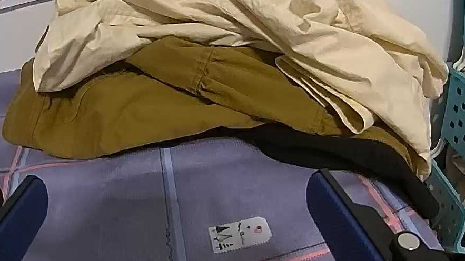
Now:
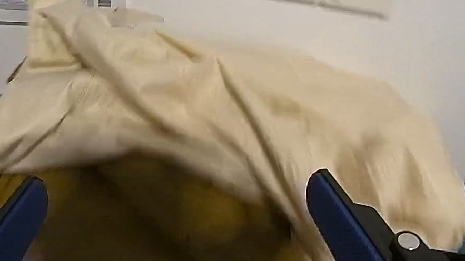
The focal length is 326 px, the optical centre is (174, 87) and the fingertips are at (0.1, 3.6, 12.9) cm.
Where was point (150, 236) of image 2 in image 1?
[177, 93]
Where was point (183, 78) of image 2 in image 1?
out of view
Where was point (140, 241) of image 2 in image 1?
[171, 99]
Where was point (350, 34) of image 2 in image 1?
out of view
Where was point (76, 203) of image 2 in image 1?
[118, 87]
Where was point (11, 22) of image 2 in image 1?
[31, 2]
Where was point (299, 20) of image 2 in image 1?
out of view
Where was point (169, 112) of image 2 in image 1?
[169, 3]
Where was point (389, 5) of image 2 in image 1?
out of view
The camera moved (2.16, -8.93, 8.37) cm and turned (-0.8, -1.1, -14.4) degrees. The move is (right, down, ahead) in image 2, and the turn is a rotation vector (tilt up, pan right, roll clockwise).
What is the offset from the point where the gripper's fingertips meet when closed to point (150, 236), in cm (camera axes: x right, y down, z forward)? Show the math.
Match in image 1: (177, 93)
Lens distortion: too large to triangulate
Depth ~ 18.6 cm
Right of the camera ~ -1.5 cm
Down from the camera ~ 9.2 cm
Offset = (right, down, depth) - fingertips = (-1.5, 9.2, 18.6) - (0.1, 3.6, 12.9) = (-1.6, 5.6, 5.7) cm
Would closing now pinch that exact spot? no
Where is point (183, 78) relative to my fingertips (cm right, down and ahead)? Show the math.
Match in image 1: out of view, so can't triangulate
Depth ~ 20.6 cm
Right of the camera = (x - centre x) * depth / focal length = (183 - 174) * 20.6 / 326 = 0.6 cm
Down from the camera = (y - centre y) * depth / focal length = (78 - 87) * 20.6 / 326 = -0.6 cm
Offset = (right, down, depth) - fingertips = (0.6, -0.6, 20.6) - (0.1, 3.6, 12.9) = (0.5, -4.2, 7.7) cm
Would closing now pinch that exact spot? no
